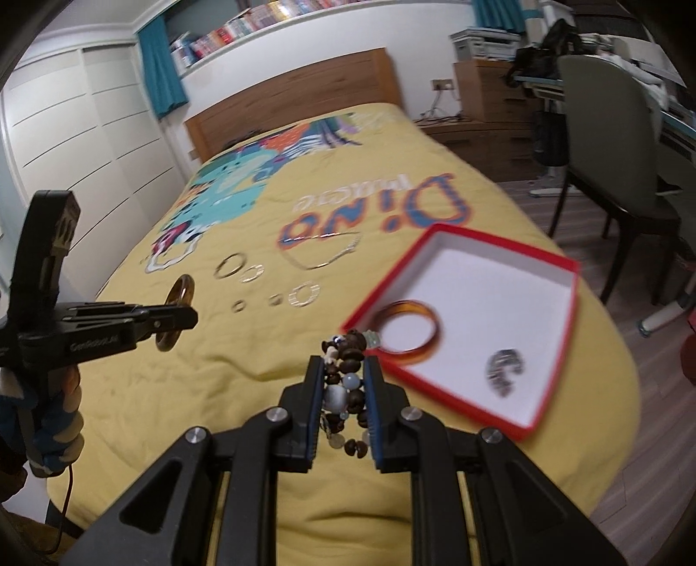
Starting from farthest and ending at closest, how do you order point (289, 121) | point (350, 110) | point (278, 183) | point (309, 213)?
point (289, 121)
point (350, 110)
point (278, 183)
point (309, 213)

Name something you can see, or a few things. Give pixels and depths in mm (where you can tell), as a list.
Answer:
- orange bangle [411, 333]
- red box [452, 405]: 195 mm
- wood floor [653, 392]
- wooden headboard [296, 96]: 1427 mm

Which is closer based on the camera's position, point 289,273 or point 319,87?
point 289,273

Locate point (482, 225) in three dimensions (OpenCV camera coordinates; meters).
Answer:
(0.222, -0.108, 0.377)

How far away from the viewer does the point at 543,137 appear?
98.9 cm

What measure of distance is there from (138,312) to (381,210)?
40.9 cm

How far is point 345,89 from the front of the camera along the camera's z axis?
1392mm

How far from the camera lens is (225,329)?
355 millimetres

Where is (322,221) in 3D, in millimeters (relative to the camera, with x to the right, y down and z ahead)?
(-41, -139, 503)

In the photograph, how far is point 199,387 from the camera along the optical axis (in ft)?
0.947

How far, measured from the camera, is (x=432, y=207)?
441mm

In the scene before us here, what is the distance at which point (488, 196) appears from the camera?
44.7cm

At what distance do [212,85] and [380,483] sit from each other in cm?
228.9

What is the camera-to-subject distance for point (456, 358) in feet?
0.786

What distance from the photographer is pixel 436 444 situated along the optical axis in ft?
0.205

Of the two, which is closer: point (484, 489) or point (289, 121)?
point (484, 489)

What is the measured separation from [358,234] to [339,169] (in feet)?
1.399

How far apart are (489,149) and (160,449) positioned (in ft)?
6.282
